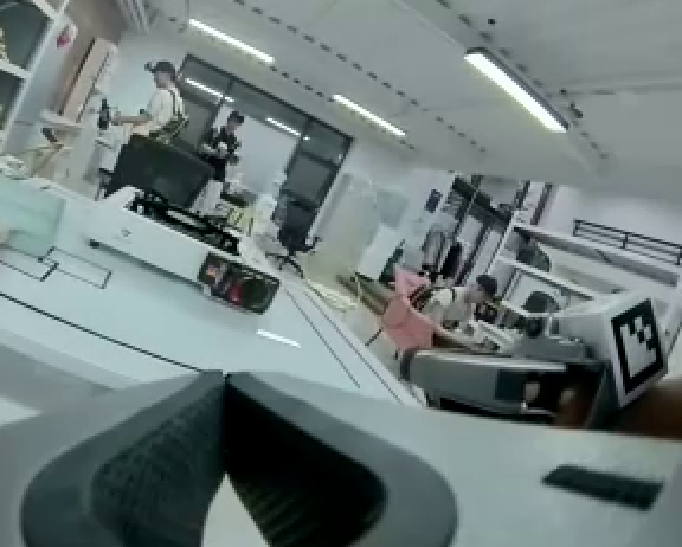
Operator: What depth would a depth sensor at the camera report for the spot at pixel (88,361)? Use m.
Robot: around 0.27 m
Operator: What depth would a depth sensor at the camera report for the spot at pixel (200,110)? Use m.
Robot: around 4.25 m
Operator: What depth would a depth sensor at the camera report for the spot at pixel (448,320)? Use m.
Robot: around 3.23 m
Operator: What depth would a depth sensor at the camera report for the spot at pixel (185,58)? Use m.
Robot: around 3.97 m
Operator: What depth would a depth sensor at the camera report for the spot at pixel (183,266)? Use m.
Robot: around 0.54 m
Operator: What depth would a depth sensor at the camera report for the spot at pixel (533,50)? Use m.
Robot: around 2.57 m
